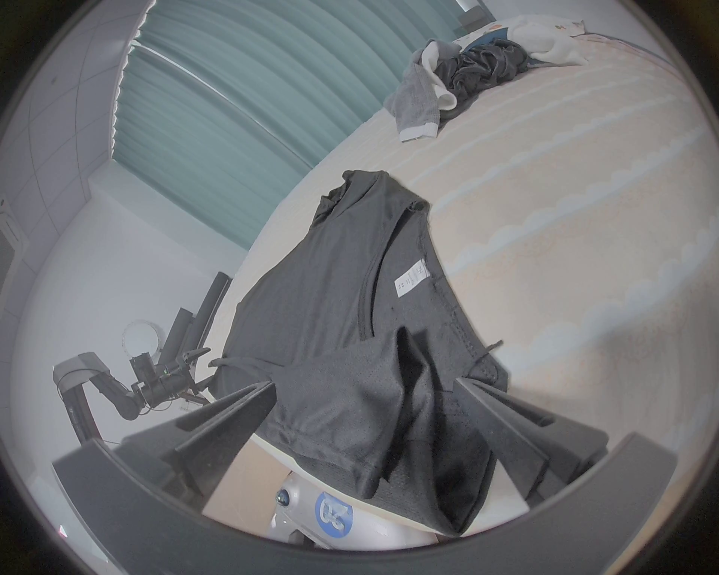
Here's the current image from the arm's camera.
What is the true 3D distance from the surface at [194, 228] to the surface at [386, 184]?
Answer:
Around 286.1 cm.
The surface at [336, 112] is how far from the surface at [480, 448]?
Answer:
The distance is about 179.0 cm.
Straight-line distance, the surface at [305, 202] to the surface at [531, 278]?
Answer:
My estimate is 71.1 cm.
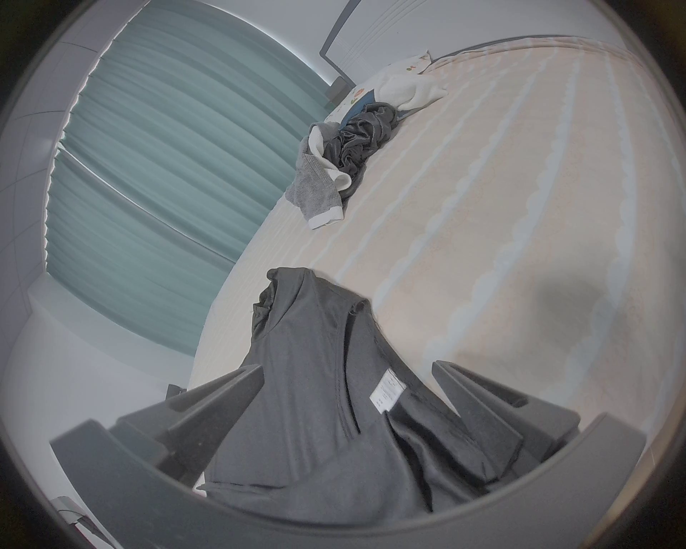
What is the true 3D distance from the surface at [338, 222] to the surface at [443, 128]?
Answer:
Around 23.9 cm.
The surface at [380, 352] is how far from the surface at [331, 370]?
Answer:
The distance is about 5.9 cm.
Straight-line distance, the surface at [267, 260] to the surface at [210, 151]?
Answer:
My estimate is 130.1 cm.
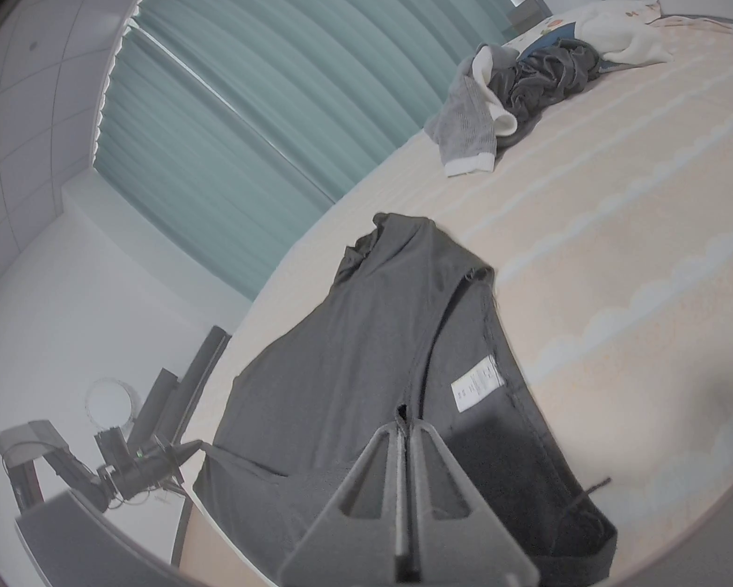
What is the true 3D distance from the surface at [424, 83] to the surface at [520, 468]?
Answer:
Around 169.7 cm.
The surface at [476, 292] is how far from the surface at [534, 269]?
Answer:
The distance is about 4.4 cm.
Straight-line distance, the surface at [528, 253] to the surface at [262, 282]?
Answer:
My estimate is 264.0 cm.
